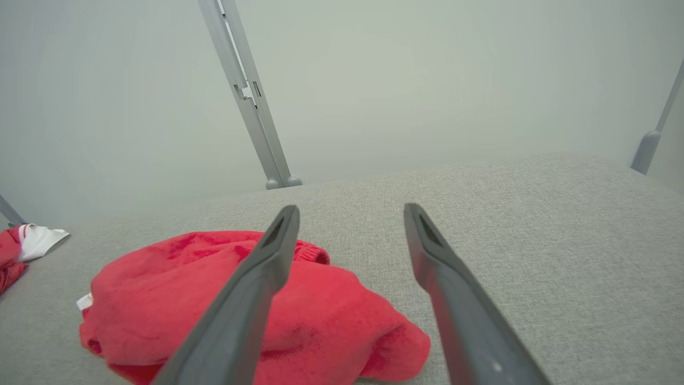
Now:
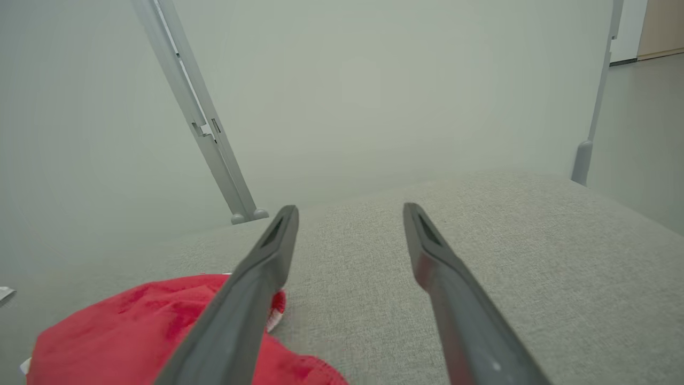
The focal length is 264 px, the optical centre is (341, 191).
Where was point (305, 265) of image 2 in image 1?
[345, 234]
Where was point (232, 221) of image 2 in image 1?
[266, 186]
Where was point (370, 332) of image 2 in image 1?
[412, 306]
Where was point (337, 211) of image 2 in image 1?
[377, 184]
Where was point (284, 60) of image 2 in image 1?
[330, 22]
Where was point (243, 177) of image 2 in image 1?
[280, 143]
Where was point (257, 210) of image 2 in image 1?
[291, 178]
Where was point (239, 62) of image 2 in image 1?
[283, 22]
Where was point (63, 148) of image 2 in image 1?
[113, 104]
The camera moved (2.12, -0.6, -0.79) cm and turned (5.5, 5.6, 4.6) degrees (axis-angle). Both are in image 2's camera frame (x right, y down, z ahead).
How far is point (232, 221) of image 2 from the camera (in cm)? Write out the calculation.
Same point in image 1: (266, 186)
Lens distortion: small
Without the rotation = (266, 186) rotated by (-5.5, -5.6, -4.6) degrees = (238, 219)
Disparity in x = 238 - 232 = 6 px, too small to triangulate
Depth by eye ~ 75.4 cm
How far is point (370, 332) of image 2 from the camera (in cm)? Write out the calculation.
Same point in image 1: (412, 306)
Lens distortion: small
Without the rotation = (412, 306) rotated by (-5.5, -5.6, -4.6) degrees = (398, 329)
Disparity in x = 398 - 370 = 28 px
Pixels from centre = 398 - 341 = 57 px
Depth = (focal length * move right - pixels from centre * move ahead) / disparity = (264 * 2.12 - 57 * (-0.79)) / 28 = (559.68 - (-45.03)) / 28 = 604.71 / 28 = 21.6 cm
